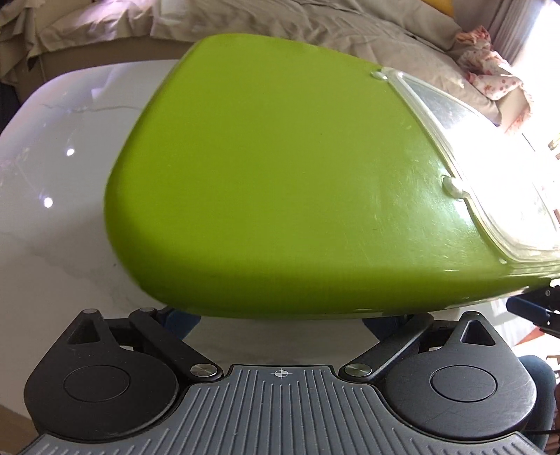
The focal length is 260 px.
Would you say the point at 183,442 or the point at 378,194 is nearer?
the point at 183,442

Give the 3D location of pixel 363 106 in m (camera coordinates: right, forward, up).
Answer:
(0.050, 0.137, 0.074)

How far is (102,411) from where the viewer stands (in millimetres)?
39

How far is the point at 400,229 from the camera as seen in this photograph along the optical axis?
0.09 metres

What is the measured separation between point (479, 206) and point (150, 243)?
15.8cm

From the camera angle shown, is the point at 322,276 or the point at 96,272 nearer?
the point at 322,276

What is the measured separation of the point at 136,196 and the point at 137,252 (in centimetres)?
2.0

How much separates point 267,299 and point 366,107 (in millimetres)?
122

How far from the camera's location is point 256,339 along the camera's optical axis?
0.20 metres

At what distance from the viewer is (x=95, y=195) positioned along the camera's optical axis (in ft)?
0.75

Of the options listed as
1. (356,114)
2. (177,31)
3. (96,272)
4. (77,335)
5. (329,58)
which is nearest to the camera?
(77,335)

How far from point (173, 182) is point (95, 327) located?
62mm

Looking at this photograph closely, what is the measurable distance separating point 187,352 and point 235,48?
0.18 metres

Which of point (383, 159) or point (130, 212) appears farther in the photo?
point (383, 159)

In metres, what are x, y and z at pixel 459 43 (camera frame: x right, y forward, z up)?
(1.106, 0.995, 1.160)

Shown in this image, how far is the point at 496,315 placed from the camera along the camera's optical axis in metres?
0.26

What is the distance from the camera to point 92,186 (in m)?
0.23

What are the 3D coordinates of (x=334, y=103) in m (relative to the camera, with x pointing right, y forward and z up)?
(0.030, 0.131, 0.071)

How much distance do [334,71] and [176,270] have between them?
0.16 m

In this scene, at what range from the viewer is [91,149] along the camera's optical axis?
0.845 ft

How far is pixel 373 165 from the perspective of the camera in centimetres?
11.0

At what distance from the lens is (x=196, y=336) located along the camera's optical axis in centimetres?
19.2

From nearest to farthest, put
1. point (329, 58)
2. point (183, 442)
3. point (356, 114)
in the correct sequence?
point (183, 442), point (356, 114), point (329, 58)
